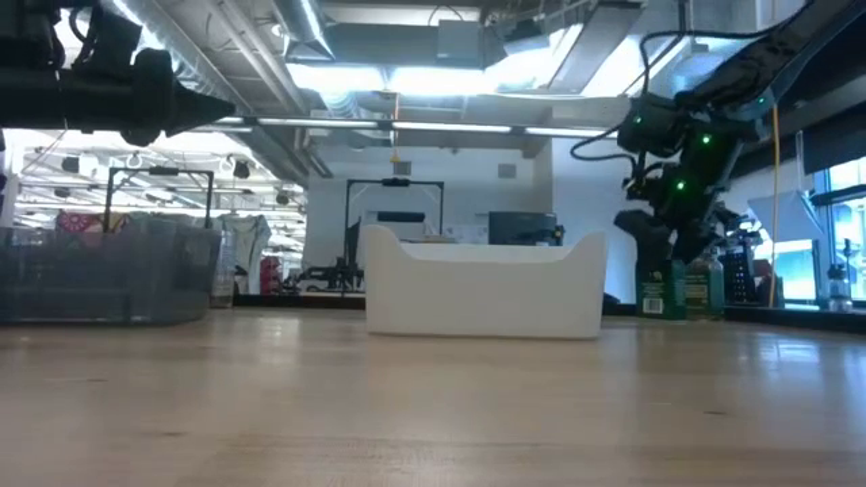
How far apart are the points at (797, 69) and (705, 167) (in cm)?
13.2
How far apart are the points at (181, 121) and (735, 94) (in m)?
0.593
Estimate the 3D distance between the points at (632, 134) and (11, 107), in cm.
64.9
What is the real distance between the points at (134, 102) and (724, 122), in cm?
62.4
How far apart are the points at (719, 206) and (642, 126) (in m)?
0.162
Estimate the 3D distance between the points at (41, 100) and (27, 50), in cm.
5.1
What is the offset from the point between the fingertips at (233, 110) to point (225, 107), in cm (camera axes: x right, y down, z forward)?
-0.3, 0.1, -1.3
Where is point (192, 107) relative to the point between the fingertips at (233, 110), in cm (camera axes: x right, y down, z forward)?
-2.6, 0.9, -3.9
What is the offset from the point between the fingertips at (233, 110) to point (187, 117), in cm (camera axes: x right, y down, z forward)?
-2.8, 2.2, -4.7
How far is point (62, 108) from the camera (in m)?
0.416
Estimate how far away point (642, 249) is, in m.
0.574
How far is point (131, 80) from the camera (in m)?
0.438
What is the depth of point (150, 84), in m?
0.390
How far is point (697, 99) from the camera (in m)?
0.502
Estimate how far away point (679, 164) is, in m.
0.534
